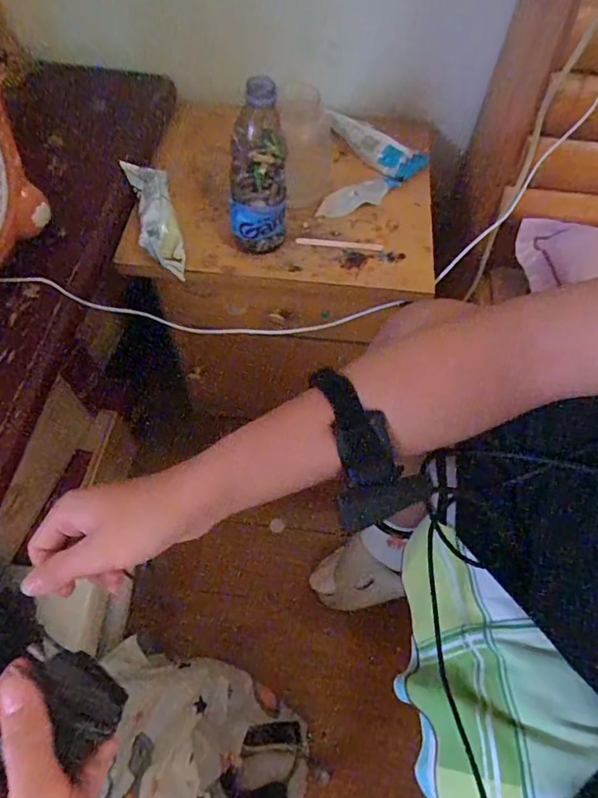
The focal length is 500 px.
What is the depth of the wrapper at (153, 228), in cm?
62.1
